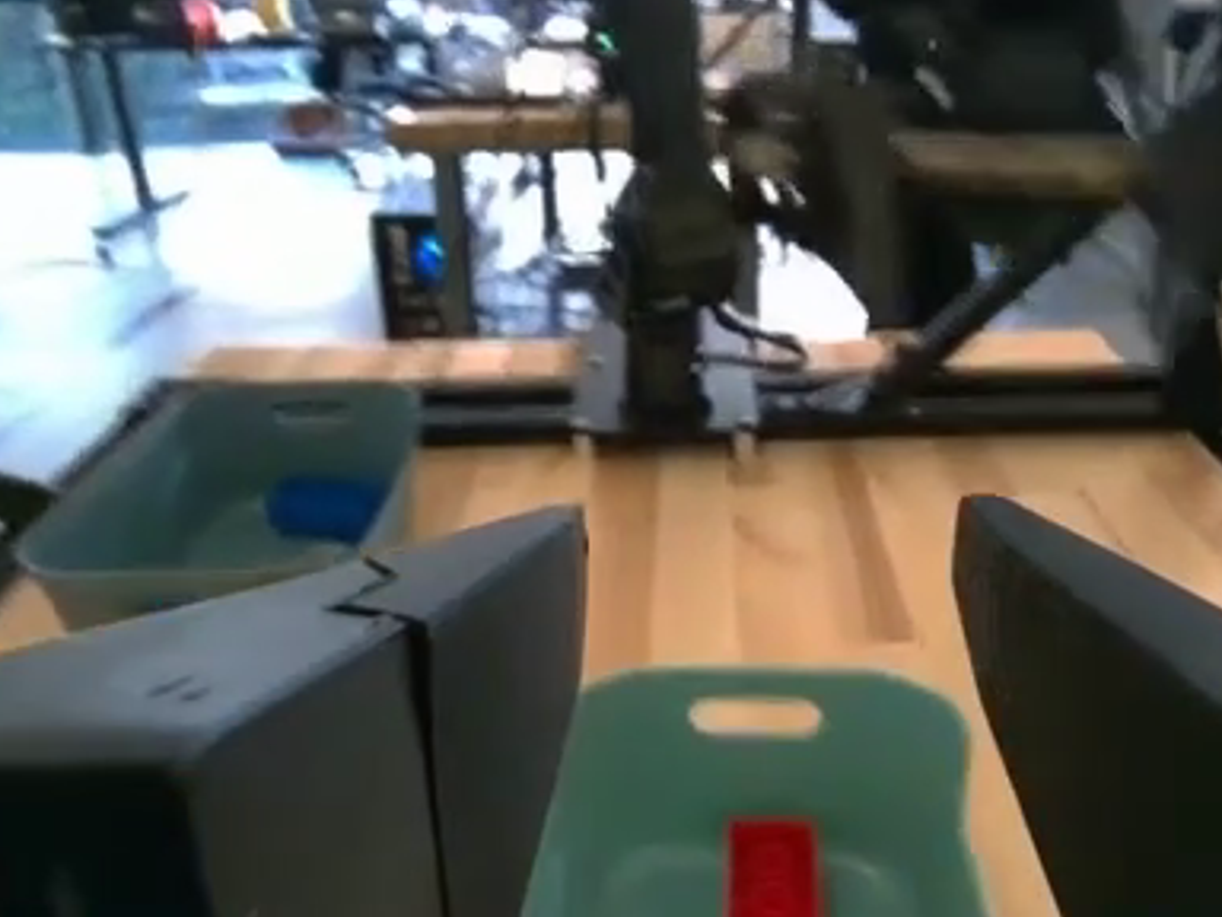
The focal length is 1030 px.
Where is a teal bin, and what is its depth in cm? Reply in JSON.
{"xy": [252, 485], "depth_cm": 63.3}
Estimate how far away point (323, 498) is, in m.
0.609
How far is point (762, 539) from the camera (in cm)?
60.3
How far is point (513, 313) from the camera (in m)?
2.810
